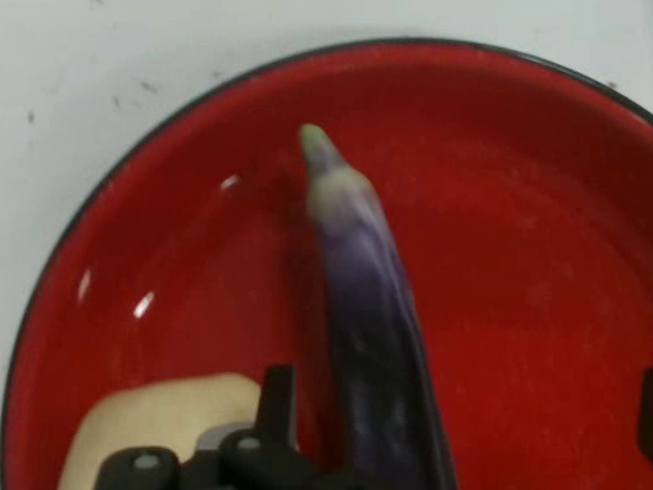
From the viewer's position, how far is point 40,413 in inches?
9.89

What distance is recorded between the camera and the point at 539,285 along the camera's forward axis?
0.263m

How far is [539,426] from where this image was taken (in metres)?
0.256

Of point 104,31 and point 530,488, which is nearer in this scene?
point 530,488

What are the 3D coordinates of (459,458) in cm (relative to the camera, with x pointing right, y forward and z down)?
(4.4, 25.7, 7.1)

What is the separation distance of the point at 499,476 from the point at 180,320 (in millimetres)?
121

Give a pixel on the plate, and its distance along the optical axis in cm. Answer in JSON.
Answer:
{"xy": [539, 198], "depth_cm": 26.7}

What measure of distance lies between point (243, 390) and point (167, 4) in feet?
0.506

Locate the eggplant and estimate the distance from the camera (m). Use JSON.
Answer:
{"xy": [366, 325], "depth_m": 0.244}

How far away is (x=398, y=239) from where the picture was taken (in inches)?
10.66

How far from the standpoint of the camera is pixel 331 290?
252mm

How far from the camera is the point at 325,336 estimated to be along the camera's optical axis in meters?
0.268

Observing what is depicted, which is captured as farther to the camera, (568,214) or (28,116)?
(28,116)

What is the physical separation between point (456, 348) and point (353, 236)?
54mm

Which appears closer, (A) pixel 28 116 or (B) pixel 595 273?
(B) pixel 595 273

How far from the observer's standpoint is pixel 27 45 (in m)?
0.303

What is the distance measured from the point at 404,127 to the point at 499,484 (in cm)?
12.4

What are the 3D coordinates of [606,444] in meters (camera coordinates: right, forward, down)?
(0.091, 0.252, 0.065)

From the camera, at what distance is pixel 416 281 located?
0.877ft
